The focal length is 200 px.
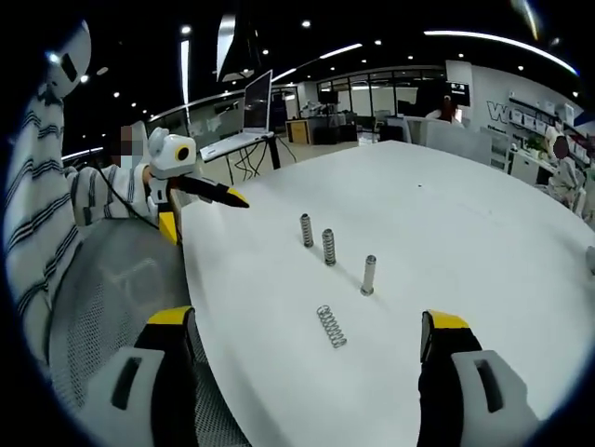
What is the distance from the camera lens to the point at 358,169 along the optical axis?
0.637 m

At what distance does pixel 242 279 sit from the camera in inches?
11.22

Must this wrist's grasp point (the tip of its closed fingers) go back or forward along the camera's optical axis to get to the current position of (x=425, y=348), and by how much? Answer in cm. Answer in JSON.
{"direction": "back", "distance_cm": 5.6}

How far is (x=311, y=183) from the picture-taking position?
0.567 meters

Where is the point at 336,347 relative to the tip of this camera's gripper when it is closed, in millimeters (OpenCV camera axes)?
(29, 66, 56)

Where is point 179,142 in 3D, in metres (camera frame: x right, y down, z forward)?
(-0.192, -0.131, 0.237)

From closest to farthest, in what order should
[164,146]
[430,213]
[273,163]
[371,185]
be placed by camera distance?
[164,146] → [430,213] → [371,185] → [273,163]

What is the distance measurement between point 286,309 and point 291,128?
17.805 ft

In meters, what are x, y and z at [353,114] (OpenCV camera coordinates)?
(1.304, -3.061, 4.586)

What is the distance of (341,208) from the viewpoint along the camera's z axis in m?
0.426

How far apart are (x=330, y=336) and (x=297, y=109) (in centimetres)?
635.0

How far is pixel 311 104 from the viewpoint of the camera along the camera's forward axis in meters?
4.560

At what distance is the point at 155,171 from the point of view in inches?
9.17

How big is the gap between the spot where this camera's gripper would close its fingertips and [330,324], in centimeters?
9.8

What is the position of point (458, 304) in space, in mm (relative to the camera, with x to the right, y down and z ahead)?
(199, 99, 184)

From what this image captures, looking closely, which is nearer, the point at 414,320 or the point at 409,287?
the point at 414,320

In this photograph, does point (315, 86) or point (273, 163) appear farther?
point (315, 86)

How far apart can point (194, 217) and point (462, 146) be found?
1363 millimetres

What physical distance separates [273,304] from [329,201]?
289 mm

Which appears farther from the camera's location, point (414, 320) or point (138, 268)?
point (138, 268)

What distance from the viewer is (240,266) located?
1.019ft

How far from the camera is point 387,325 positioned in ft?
0.629

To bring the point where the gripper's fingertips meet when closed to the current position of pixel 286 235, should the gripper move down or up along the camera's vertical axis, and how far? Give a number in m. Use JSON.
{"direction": "up", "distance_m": 0.048}

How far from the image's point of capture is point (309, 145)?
4686 mm

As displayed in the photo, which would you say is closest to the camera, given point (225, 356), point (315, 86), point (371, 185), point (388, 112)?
point (225, 356)

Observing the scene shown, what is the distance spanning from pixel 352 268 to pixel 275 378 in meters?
0.181

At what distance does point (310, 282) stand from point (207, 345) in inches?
6.42
